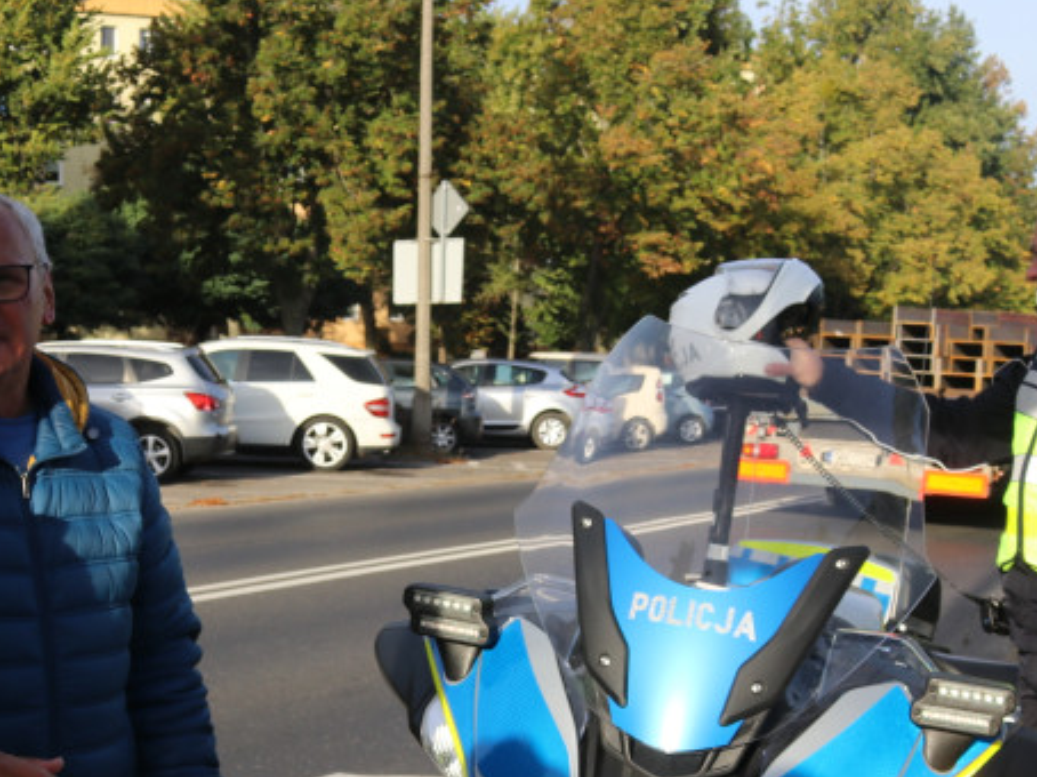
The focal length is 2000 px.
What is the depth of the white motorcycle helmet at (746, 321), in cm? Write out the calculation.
Edge pixels: (669, 321), (818, 321)
Real size ≈ 29.2 cm
Size in pixels = 818 − 669 = 149 px
Distance from the camera = focal length × real size ÷ size in pixels = 2000 × 29.2 ÷ 149 = 391.9 cm
